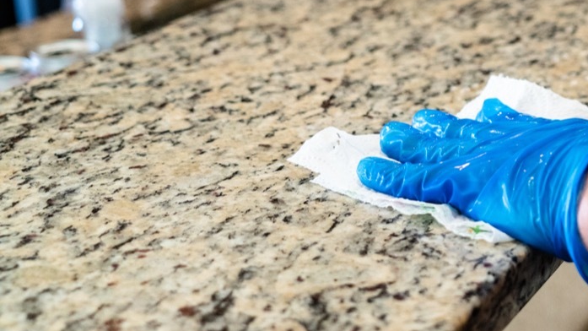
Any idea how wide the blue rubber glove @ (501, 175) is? approximately 8.8 centimeters
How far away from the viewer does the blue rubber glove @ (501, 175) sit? approximately 114.8 centimeters
